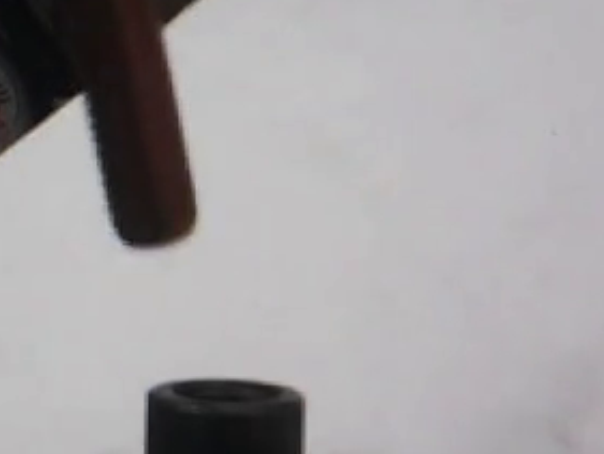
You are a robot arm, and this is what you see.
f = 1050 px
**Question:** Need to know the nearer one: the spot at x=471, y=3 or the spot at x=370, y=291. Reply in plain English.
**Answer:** Between the spot at x=471, y=3 and the spot at x=370, y=291, the one more in the foreground is the spot at x=370, y=291.

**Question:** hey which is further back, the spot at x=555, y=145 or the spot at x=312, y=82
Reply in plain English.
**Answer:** As for the spot at x=555, y=145 and the spot at x=312, y=82, the farther away is the spot at x=312, y=82.

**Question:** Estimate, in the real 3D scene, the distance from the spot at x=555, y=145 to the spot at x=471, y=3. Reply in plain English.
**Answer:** The distance of the spot at x=555, y=145 from the spot at x=471, y=3 is about 117 millimeters.

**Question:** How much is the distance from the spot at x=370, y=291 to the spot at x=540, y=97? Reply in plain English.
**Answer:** Going straight from the spot at x=370, y=291 to the spot at x=540, y=97 covers 117 millimeters.

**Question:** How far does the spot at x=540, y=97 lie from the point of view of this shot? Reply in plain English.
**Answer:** The spot at x=540, y=97 has a depth from the camera of 476 millimeters.

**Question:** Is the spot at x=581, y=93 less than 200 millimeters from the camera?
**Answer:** No.

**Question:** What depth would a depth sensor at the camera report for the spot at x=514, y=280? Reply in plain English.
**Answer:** The spot at x=514, y=280 appears at a camera distance of 418 millimeters.

